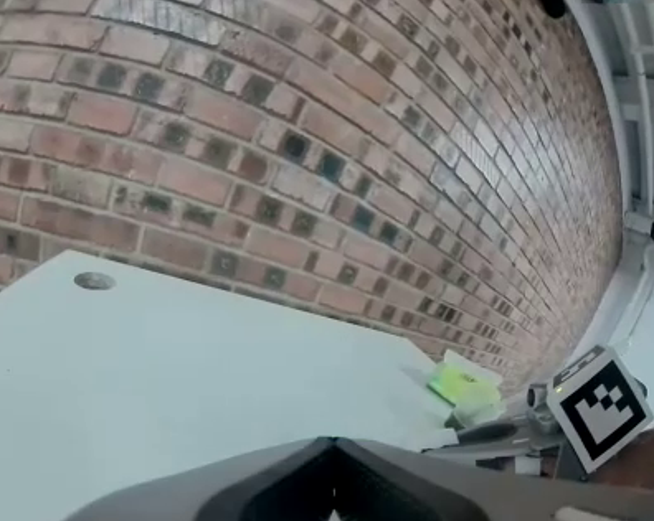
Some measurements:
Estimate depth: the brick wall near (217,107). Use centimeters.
37.0 cm.
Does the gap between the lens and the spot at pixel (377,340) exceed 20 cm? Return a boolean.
True
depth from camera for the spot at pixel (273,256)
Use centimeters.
47.7 cm.
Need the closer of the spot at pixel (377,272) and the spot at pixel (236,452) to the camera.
The spot at pixel (236,452).
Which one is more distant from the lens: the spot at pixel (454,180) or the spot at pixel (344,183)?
The spot at pixel (454,180).
